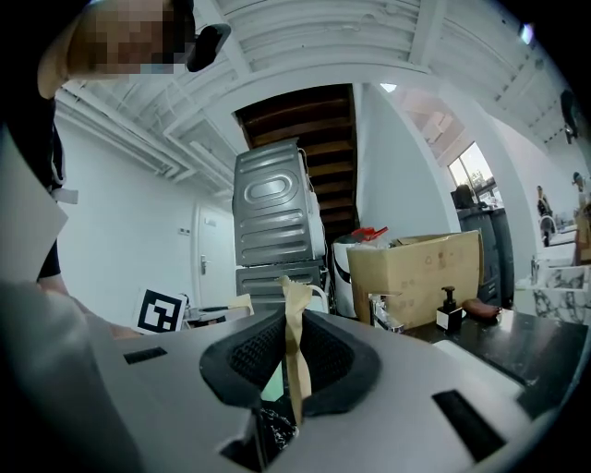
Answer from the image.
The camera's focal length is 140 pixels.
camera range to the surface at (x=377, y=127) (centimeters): 104.0
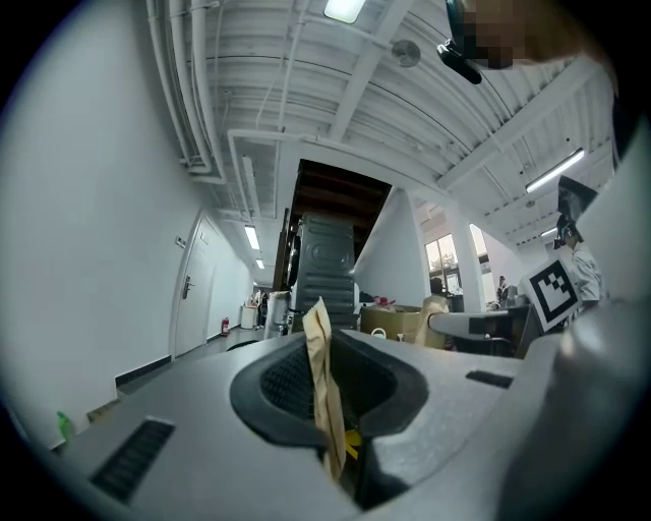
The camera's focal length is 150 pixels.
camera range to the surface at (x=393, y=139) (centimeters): 141.0
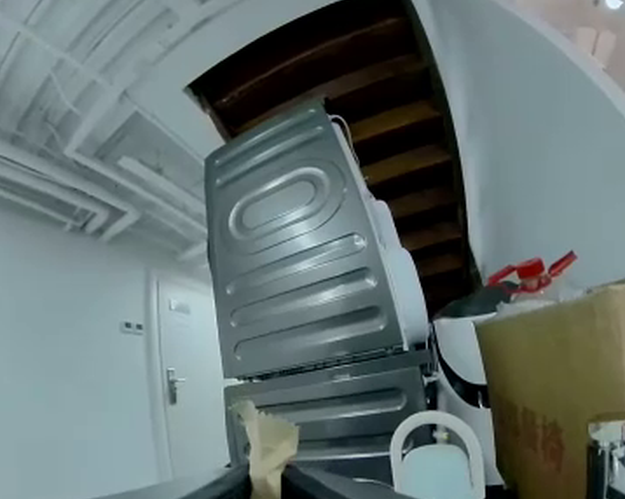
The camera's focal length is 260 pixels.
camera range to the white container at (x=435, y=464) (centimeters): 17.8
